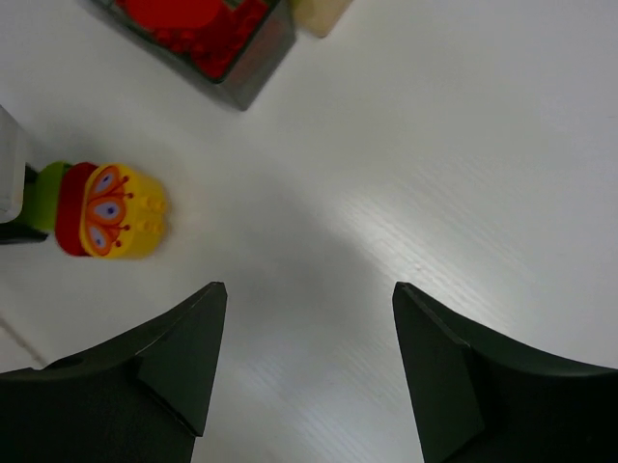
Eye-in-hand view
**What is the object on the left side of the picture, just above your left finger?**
It looks like a yellow toy block with an orange butterfly design on it.

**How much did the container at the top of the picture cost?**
I can't tell what it cost from the photo.

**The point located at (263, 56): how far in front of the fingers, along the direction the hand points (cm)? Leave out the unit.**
18.3

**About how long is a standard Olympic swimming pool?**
About 50 metres.

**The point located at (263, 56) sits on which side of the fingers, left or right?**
left

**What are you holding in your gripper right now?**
Nothing; my gripper is open and there is only bare table between its fingers.

